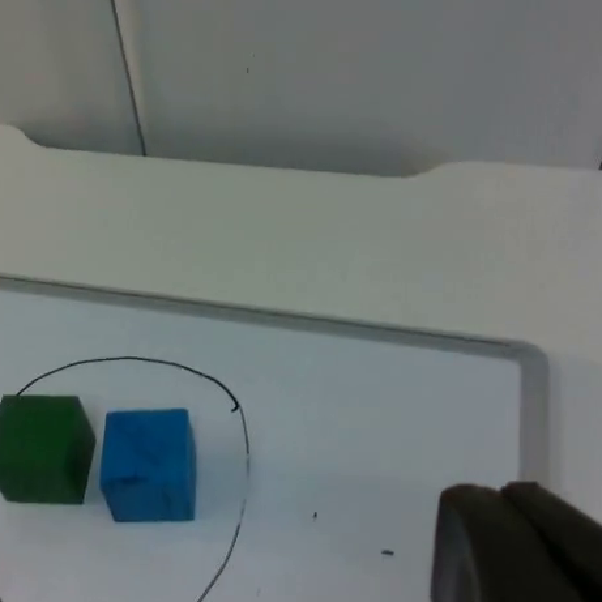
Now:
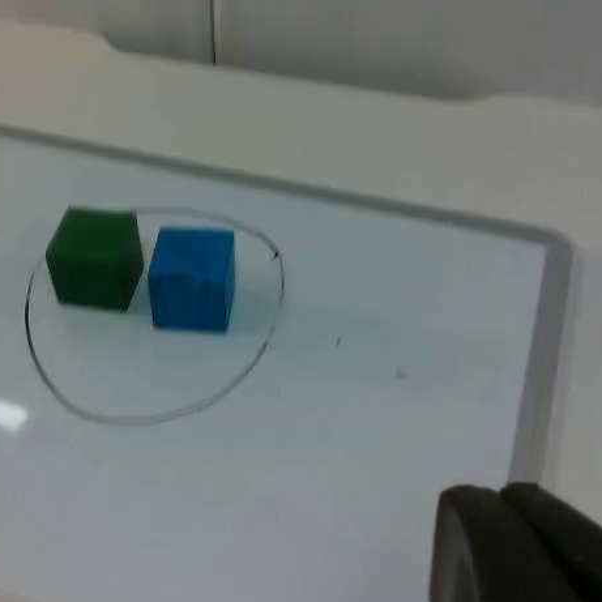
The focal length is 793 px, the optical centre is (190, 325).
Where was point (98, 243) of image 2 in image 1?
[40, 443]
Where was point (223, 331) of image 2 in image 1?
[190, 520]
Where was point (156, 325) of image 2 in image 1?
[116, 520]
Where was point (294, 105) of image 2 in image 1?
[234, 200]
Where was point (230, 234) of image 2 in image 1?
[183, 411]
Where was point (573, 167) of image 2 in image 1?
[537, 252]
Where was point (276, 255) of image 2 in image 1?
[236, 406]
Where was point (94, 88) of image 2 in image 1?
[18, 200]
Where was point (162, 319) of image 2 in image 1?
[122, 515]
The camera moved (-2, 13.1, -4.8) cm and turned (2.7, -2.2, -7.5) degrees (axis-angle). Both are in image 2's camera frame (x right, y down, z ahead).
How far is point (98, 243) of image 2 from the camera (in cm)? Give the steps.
Match in image 1: (40, 443)
Lens distortion: small
Corrected for the turn = (40, 443) rotated by (-2.7, 2.2, 7.5) degrees = (54, 462)
Parallax in y = 462 - 243 = 219 px
Pixels from centre = 462 - 325 = 137 px
Depth = (focal length * move down - pixels from centre * move ahead) / parallax = (793 * 13.1 - 137 * (-4.8)) / 219 = (10388.3 - (-657.6)) / 219 = 11045.9 / 219 = 50.4 cm
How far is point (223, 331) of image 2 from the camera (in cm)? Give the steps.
Match in image 1: (190, 520)
Lens distortion: small
Corrected for the turn = (190, 520) rotated by (-2.7, 2.2, 7.5) degrees = (192, 560)
Parallax in y = 560 - 331 = 229 px
Pixels from centre = 560 - 325 = 235 px
Depth = (focal length * move down - pixels from centre * move ahead) / parallax = (793 * 13.1 - 235 * (-4.8)) / 229 = (10388.3 - (-1128)) / 229 = 11516.3 / 229 = 50.3 cm
